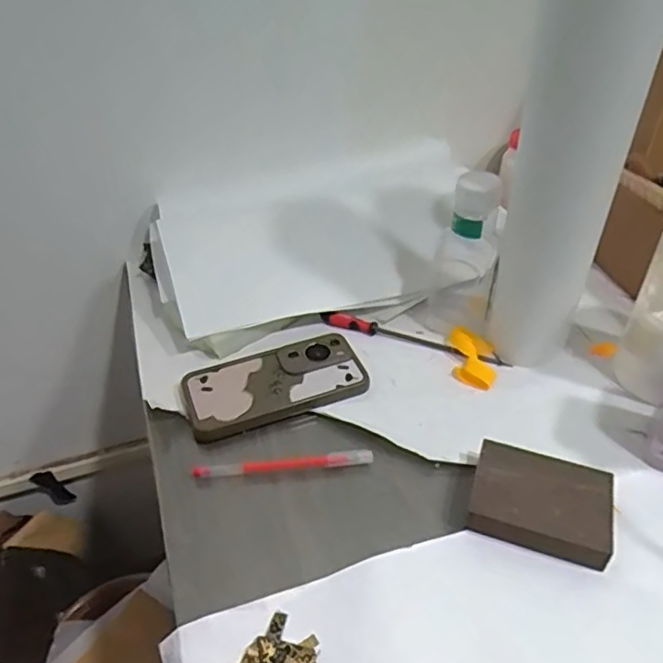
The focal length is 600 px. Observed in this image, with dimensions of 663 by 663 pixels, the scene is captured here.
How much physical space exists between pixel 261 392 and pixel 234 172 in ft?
0.76

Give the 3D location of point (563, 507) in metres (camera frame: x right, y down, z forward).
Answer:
(0.166, 0.126, 0.427)

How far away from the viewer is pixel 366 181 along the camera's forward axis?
743mm

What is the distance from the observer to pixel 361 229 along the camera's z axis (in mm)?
743

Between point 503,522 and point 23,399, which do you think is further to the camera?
point 23,399

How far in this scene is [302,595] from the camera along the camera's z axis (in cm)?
40.6

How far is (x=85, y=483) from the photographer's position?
926mm

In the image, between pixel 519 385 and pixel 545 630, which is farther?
pixel 519 385

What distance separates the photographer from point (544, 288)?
53.3 cm

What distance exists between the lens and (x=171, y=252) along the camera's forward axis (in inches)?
25.85

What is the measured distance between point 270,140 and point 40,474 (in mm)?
617

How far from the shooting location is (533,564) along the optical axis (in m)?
0.42

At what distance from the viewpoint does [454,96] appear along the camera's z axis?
0.73m

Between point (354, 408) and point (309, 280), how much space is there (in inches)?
11.02

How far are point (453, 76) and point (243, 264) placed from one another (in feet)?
1.10

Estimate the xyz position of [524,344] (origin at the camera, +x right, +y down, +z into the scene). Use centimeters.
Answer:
(18.2, 1.3, 56.4)

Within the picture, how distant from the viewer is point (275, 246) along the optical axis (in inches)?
28.38

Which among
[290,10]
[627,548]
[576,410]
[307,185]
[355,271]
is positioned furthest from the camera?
[355,271]

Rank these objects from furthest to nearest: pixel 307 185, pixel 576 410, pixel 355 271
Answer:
pixel 355 271 → pixel 307 185 → pixel 576 410

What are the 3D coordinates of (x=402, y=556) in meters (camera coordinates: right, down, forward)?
(0.050, 0.158, 0.421)

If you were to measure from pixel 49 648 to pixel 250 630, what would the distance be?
57.3cm

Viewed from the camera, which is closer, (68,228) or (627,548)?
(627,548)

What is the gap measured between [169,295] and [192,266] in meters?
0.10
